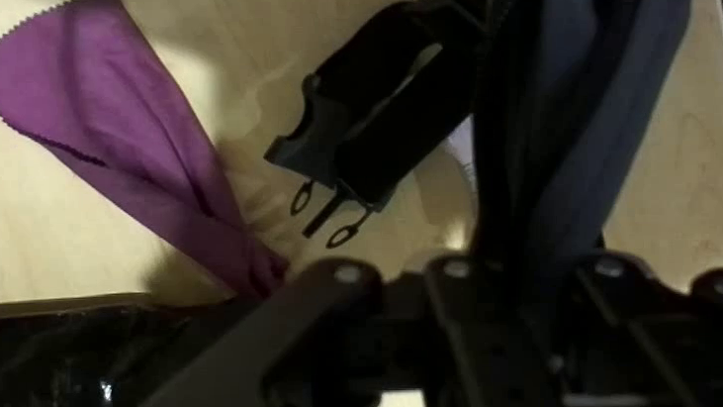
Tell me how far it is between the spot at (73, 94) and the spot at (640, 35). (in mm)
274 mm
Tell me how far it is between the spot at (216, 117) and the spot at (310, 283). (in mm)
217 mm
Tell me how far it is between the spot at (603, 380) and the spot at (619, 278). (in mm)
18 mm
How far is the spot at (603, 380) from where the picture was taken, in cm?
12.2 cm
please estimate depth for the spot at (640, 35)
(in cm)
12.4 cm
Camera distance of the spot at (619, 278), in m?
0.126 m
